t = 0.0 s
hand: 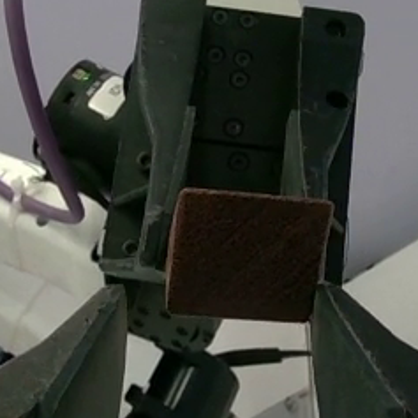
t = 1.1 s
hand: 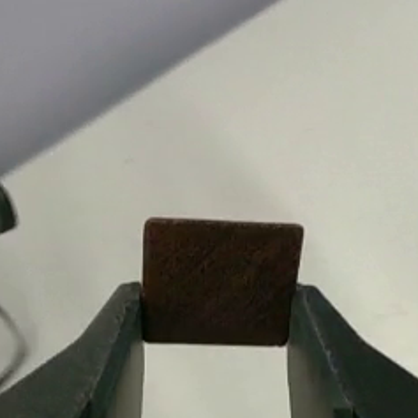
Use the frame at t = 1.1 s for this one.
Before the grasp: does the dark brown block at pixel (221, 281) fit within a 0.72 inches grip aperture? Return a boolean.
False
